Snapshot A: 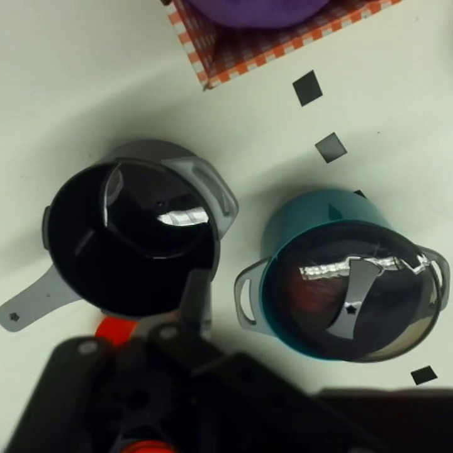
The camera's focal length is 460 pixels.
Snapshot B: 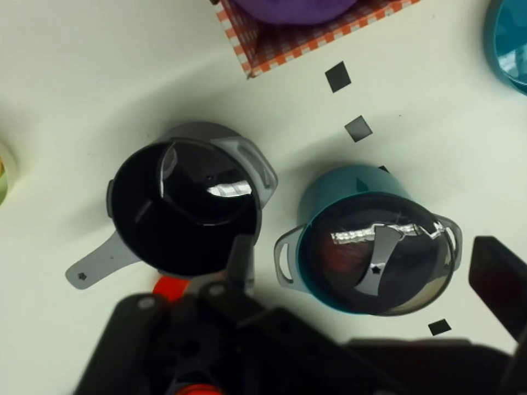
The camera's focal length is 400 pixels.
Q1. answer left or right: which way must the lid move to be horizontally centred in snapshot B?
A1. left

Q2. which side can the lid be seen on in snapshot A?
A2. right

